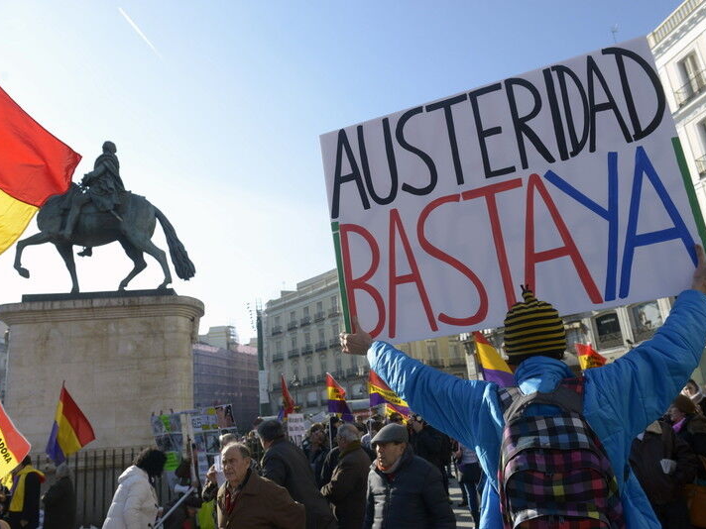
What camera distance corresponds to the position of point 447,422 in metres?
2.17

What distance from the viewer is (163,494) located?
30.7 ft

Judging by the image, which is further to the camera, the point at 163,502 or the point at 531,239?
the point at 163,502

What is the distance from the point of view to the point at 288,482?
15.5ft

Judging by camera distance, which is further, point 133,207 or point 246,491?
point 133,207

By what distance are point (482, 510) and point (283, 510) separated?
80.7 inches

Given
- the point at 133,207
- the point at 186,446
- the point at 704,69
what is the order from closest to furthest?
the point at 186,446, the point at 133,207, the point at 704,69

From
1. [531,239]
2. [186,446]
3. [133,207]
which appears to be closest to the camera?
[531,239]

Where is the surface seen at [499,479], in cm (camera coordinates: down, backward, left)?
(67, -184, -46)

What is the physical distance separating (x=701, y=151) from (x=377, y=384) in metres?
23.1

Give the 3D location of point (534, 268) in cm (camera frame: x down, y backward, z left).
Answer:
(2, -317, -98)

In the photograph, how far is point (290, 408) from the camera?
526 inches

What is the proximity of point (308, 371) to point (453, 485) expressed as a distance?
50656 millimetres

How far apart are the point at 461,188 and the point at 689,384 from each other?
6257 mm

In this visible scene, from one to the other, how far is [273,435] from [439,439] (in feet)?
18.9

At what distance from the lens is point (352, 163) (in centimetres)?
362

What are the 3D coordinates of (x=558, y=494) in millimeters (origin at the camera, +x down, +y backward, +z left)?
(643, -1650, -574)

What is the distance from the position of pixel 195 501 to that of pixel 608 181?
558 cm

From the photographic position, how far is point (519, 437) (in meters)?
1.76

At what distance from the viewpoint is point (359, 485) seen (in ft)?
17.6

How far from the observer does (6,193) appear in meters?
3.53

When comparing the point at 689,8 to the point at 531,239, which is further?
the point at 689,8

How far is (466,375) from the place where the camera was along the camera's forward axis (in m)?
57.5
